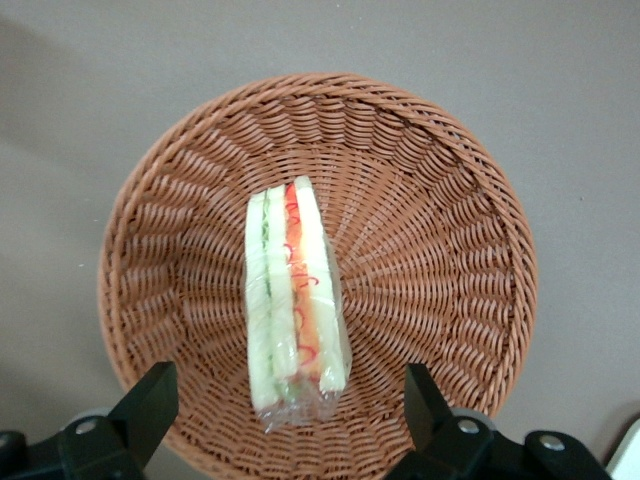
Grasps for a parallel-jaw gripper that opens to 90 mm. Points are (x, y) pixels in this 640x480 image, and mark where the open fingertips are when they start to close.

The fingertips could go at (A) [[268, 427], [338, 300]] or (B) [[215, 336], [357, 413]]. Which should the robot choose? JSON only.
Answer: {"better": "B", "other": "slips"}

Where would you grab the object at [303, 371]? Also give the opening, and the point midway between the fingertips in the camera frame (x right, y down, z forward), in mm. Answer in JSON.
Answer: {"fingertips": [[230, 380], [376, 349]], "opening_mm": 83, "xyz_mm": [-11, 66, 213]}

